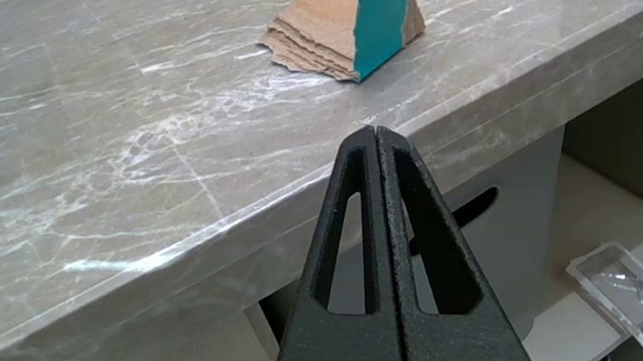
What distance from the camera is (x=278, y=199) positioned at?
17.5 cm

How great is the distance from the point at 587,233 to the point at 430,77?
0.540 metres

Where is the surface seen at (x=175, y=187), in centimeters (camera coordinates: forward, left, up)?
(19.1, 4.9, -0.2)

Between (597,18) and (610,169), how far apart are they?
517mm

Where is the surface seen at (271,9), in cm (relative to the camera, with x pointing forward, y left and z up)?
(29.2, 2.6, 8.9)

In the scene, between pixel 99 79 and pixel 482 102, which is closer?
pixel 482 102

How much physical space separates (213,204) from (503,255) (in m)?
0.314

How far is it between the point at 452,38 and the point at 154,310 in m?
0.154

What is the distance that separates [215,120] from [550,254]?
539 mm

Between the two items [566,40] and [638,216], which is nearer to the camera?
[566,40]

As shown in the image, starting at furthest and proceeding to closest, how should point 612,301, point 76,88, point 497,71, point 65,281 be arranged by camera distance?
point 612,301
point 76,88
point 497,71
point 65,281

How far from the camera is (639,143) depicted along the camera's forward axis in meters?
0.606

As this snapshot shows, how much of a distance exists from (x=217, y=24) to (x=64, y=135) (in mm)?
100

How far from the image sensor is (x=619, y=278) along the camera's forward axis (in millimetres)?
595

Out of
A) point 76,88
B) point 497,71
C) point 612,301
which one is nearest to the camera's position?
point 497,71

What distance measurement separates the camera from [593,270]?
60.5 cm

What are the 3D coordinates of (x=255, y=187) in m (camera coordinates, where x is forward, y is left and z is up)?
(0.182, 0.021, -0.002)

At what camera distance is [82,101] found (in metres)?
0.260

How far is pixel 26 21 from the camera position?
1.173ft

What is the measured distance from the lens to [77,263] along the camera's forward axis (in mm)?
172

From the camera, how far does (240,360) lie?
24.8cm

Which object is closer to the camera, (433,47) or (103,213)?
(103,213)

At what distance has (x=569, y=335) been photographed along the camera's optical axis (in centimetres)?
57.5
